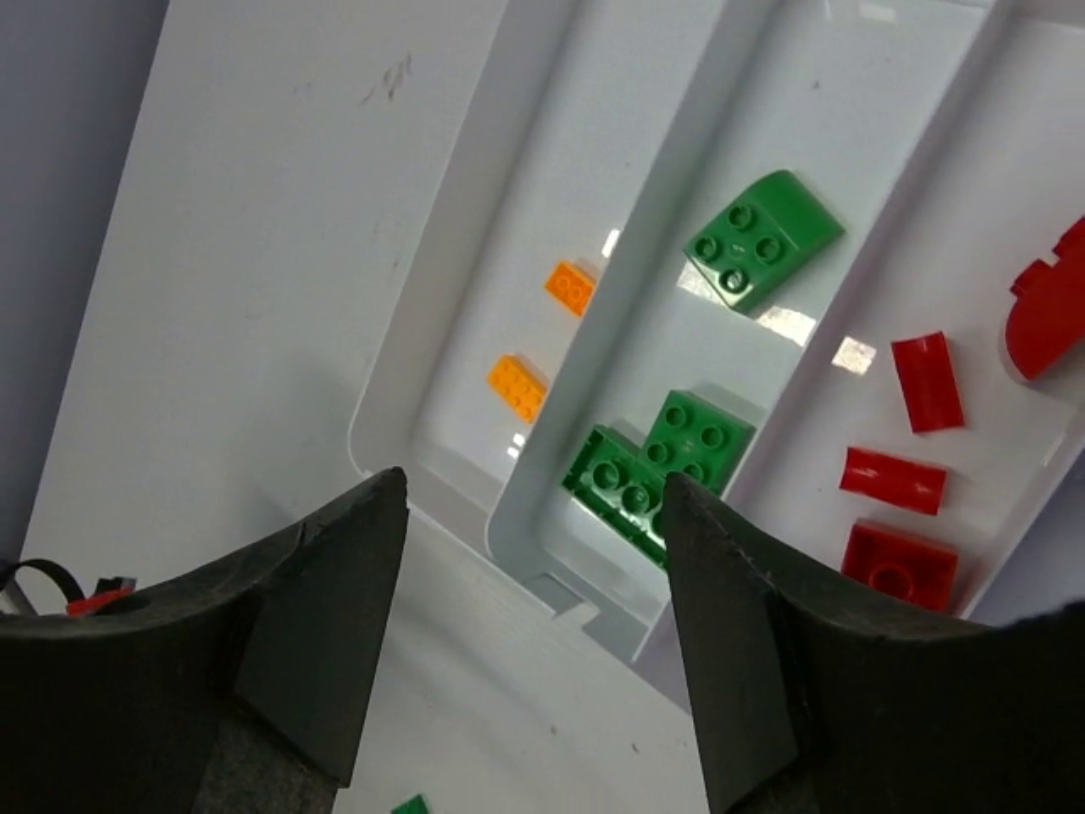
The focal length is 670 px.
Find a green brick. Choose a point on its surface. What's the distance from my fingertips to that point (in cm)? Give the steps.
Where the fingertips would meet: at (531, 486), depth: about 14.9 cm
Green brick: at (773, 228), depth: about 23.9 cm
Forward = object depth - fingertip depth = 23.9 - 14.9 = 9.0 cm
Right of the fingertips: about 8.4 cm
Down from the fingertips: about -8.2 cm
Straight-line distance = sqrt(forward^2 + right^2 + down^2) = sqrt(9.0^2 + 8.4^2 + (-8.2)^2) = 14.8 cm
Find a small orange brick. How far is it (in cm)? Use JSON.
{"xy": [570, 287], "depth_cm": 29.5}
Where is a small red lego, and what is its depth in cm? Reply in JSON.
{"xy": [909, 567], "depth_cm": 21.4}
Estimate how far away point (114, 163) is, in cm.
53.4
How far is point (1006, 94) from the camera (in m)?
0.219
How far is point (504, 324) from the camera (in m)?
0.323
